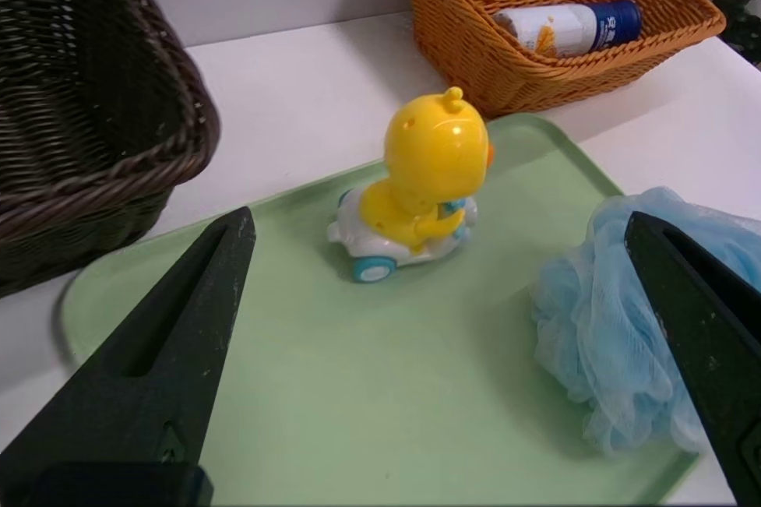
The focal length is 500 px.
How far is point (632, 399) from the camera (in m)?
0.250
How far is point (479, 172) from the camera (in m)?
0.248
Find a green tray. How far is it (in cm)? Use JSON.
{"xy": [390, 404], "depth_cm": 27.2}
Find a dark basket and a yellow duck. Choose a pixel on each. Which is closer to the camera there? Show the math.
Dark basket: pixel (61, 121), depth ~ 30.9 cm
Yellow duck: pixel (439, 151), depth ~ 23.3 cm
Compare the depths: 23.3 < 30.9
Closer to the camera: yellow duck
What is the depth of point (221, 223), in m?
0.112
